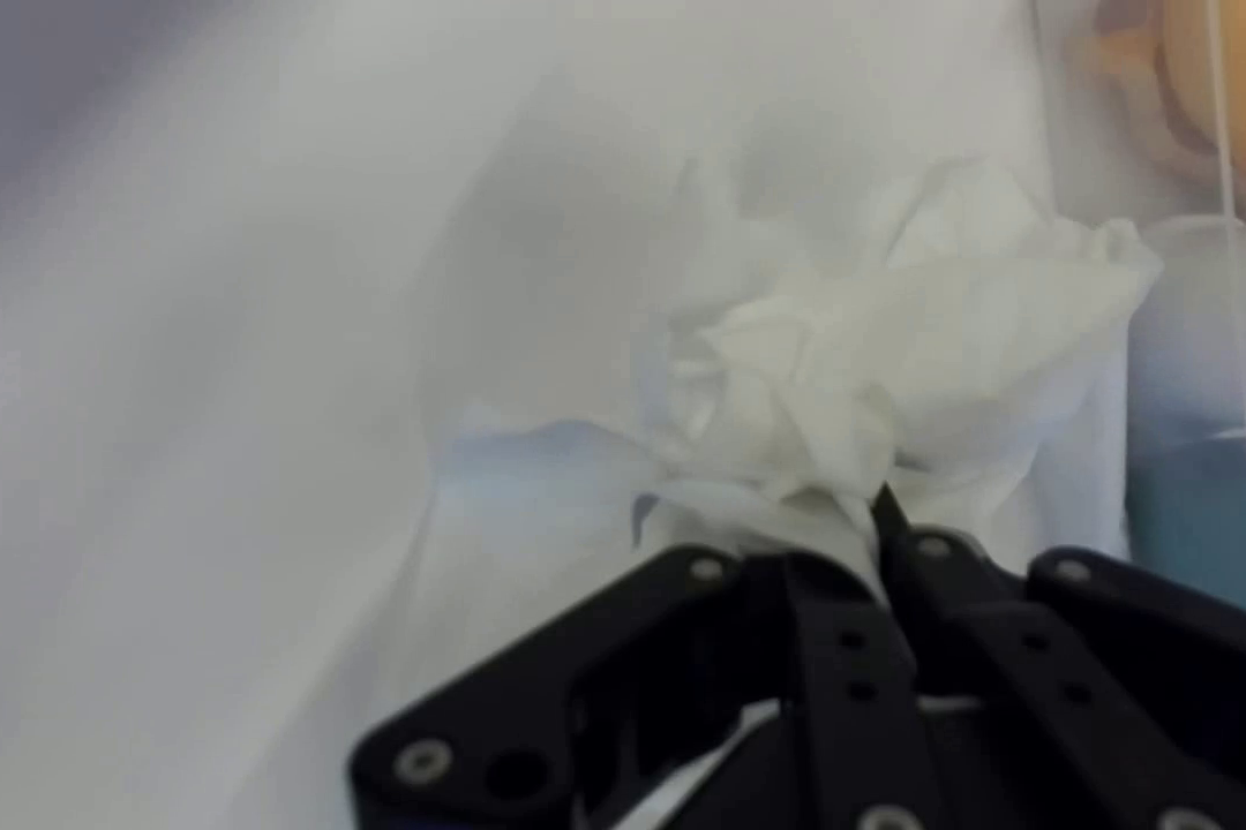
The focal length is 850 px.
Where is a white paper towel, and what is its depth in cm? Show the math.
Pixel: (890, 341)
Edges: (686, 292), (1076, 413)
Apparent span = √((1076 - 686)² + (413 - 292)²) = 408 px
Actual span ≈ 7.2 cm
Depth = focal length × actual span / apparent span = 850 × 7.2 / 408 = 15.0 cm
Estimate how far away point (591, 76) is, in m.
0.17
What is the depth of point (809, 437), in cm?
13.6
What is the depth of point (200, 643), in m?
0.17
